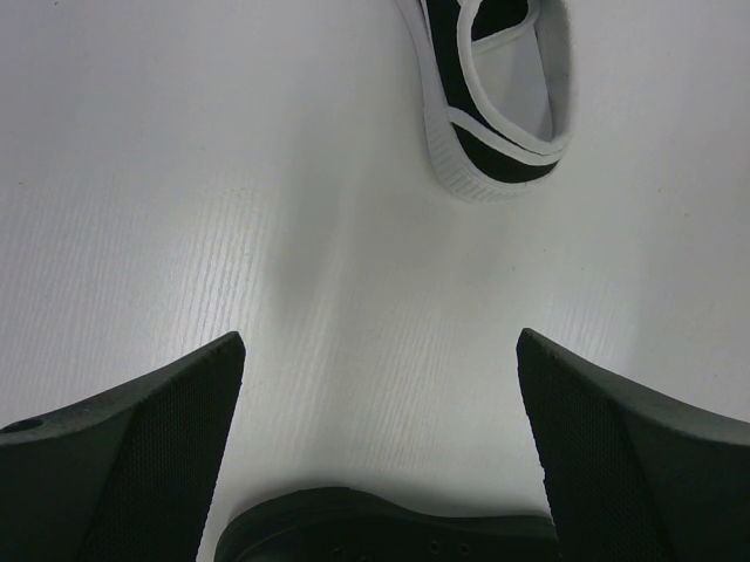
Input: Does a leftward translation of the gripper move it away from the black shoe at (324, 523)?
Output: No.
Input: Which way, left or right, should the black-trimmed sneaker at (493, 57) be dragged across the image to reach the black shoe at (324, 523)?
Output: Left.
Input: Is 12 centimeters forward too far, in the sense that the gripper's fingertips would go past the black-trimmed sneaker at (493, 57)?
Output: No.
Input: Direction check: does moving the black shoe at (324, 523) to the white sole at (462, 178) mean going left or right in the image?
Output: Right.
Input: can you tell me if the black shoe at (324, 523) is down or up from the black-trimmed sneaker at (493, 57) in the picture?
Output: Down.
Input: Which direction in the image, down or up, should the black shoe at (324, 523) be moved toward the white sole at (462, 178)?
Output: Up.
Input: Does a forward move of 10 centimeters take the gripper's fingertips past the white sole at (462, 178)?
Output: No.
